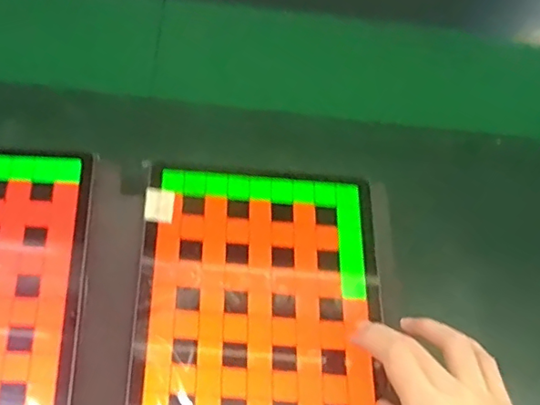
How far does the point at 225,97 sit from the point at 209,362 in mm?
296

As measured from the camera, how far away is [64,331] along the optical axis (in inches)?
13.09

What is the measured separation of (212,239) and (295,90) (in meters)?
0.243

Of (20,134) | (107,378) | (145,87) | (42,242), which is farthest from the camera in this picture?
(145,87)

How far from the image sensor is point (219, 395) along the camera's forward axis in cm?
33.4

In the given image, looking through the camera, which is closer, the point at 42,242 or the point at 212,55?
the point at 42,242

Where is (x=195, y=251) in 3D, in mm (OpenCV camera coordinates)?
(-53, 34, 382)

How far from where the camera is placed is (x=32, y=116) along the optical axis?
440 millimetres

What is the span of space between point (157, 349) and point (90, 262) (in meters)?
0.076

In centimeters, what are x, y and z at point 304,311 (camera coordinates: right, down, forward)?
(2.2, 7.4, 37.4)

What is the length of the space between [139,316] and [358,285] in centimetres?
15.1

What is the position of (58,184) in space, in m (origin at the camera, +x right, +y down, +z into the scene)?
(-0.151, -0.013, 0.381)

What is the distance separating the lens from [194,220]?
392 millimetres

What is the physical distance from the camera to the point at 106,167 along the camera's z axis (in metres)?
0.401

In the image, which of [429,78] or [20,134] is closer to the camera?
[20,134]

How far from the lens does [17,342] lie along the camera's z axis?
0.323m

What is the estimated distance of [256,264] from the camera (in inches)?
15.12

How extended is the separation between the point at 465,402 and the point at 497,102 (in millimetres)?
354

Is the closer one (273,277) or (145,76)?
(273,277)

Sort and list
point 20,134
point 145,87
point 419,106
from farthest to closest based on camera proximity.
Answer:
point 419,106 → point 145,87 → point 20,134

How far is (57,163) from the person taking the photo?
1.281ft

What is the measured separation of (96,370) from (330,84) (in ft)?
1.226

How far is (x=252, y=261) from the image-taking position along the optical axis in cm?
38.5
